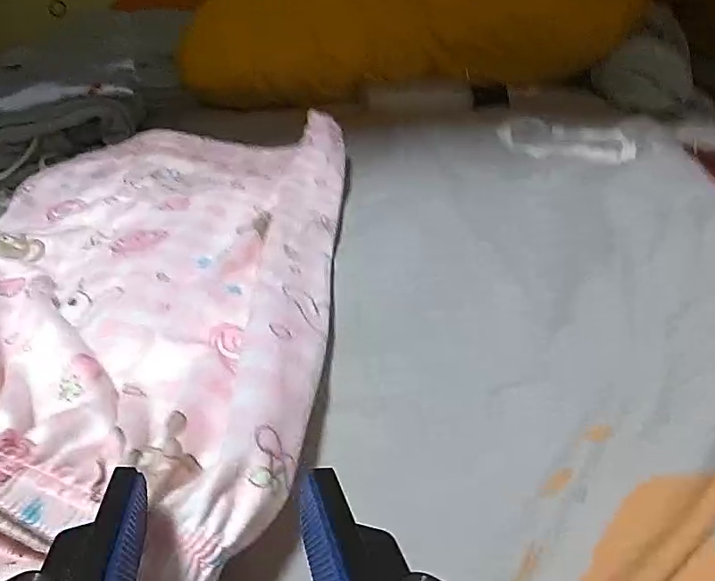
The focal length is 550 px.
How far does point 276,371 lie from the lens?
0.185 metres

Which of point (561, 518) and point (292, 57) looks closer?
point (561, 518)

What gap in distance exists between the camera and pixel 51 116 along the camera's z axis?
476 mm

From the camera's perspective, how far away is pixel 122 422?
14.8 centimetres

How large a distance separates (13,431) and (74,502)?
33mm

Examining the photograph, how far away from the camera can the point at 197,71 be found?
601 millimetres

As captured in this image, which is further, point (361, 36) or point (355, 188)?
point (361, 36)

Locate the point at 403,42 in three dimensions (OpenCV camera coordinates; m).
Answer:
(0.068, -0.295, 0.614)

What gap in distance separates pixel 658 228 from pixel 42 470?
334mm

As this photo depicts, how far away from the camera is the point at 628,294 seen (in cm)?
24.4

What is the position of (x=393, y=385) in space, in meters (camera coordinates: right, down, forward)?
(0.014, 0.034, 0.199)

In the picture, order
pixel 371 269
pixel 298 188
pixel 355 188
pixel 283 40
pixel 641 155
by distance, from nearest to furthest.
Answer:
pixel 371 269 → pixel 298 188 → pixel 355 188 → pixel 641 155 → pixel 283 40

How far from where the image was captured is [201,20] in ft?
1.960

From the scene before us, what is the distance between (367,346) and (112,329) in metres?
0.099

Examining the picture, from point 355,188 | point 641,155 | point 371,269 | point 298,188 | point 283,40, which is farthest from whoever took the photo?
point 283,40

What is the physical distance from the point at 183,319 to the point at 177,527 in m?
0.090

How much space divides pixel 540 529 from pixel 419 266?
14.8cm

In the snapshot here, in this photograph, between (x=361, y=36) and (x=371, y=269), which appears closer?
(x=371, y=269)

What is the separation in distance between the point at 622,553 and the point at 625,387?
0.073 m

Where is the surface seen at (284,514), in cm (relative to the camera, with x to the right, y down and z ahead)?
(-2.0, 6.7, 15.4)

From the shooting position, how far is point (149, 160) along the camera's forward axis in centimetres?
38.2

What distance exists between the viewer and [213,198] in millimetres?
312

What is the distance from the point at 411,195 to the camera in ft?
1.154
